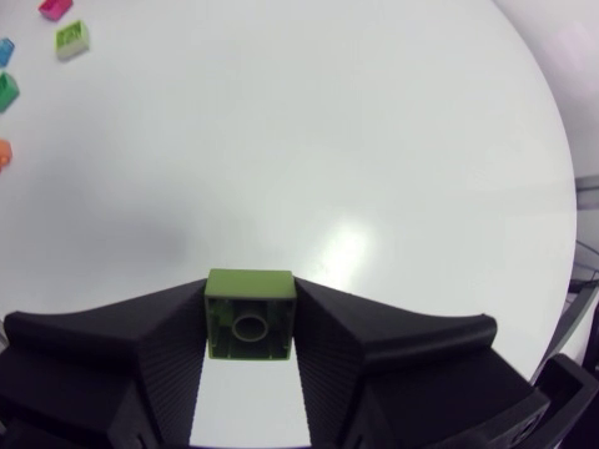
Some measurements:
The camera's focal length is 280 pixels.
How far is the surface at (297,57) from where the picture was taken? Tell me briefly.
That's 23.1 centimeters.

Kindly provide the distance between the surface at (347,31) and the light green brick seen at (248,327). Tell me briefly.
Looks like 28.9 centimeters.

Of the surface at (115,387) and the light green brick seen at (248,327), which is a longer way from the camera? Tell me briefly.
The light green brick seen at (248,327), by depth.

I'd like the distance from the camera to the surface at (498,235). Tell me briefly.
It's 29.3 centimeters away.

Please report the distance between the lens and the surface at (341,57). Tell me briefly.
About 24.2 centimeters.

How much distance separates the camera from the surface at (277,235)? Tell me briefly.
22.5 centimeters, roughly.

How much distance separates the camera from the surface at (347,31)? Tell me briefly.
Looks like 24.5 centimeters.

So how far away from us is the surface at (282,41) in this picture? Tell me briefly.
About 22.8 centimeters.

